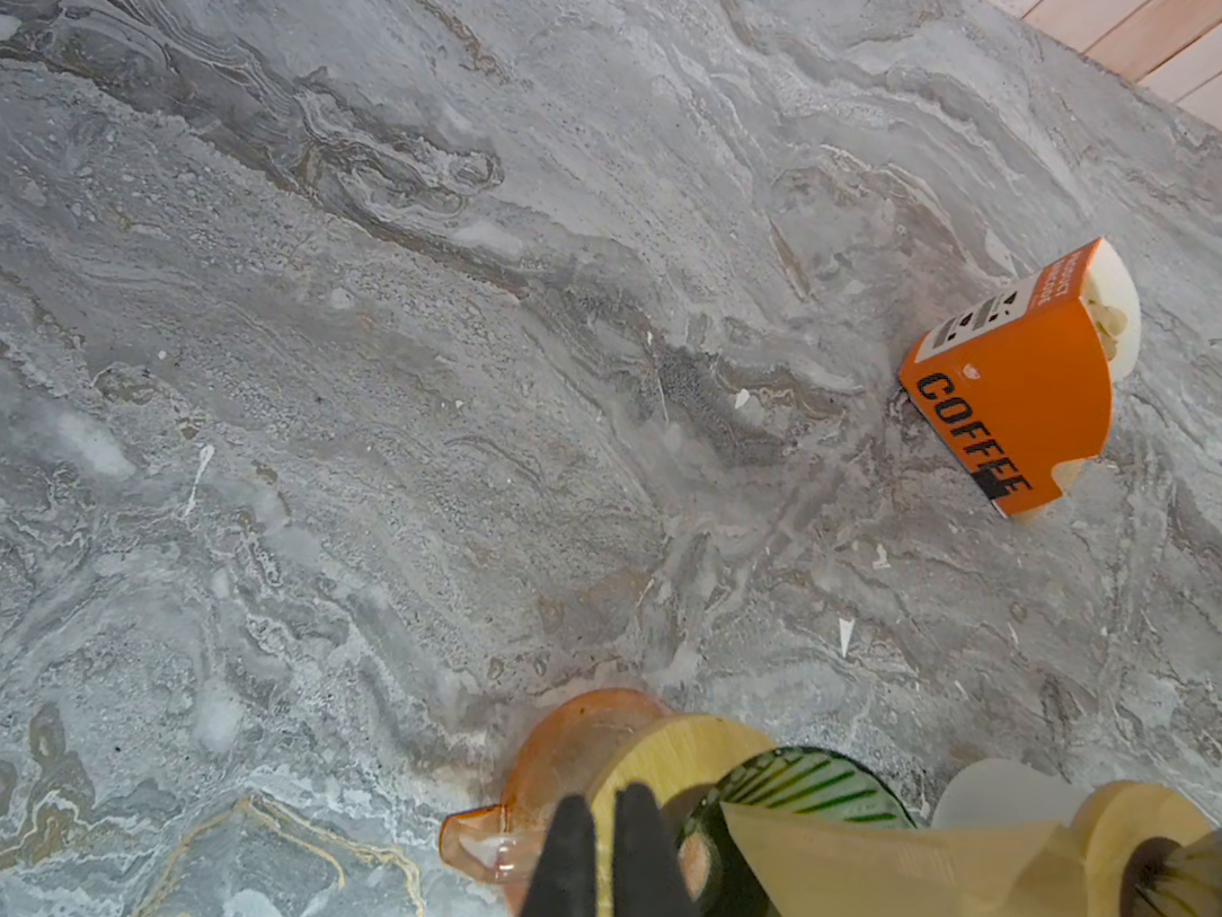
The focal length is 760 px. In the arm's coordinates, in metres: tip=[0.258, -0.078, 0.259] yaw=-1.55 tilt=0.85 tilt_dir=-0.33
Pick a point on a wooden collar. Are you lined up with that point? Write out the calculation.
Wooden collar: at (687, 757)
Spot straight below the gripper: (375, 720)
Error right in the picture ≈ 0.092 m
Error up in the picture ≈ -0.009 m
Picture right, in the arm's axes = (cos(yaw), sin(yaw)) = (cos(-1.55), sin(-1.55)) = (0.021, -1.000)
Picture up, in the arm's axes = (-sin(yaw), cos(yaw)) = (1.000, 0.021)
Move = error right × picture right + error up × picture up = 0.092 × (0.021, -1.000) + (-0.009) × (1.000, 0.021) = (-0.007, -0.092) m
New position = tip + move = (0.258, -0.078) + (-0.007, -0.092) = (0.251, -0.170) m
Distance to move = √((-0.007)² + (-0.092)²) = 0.092 m
Lined up (within 0.02 m)? 0.092 ≥ 0.02, so no
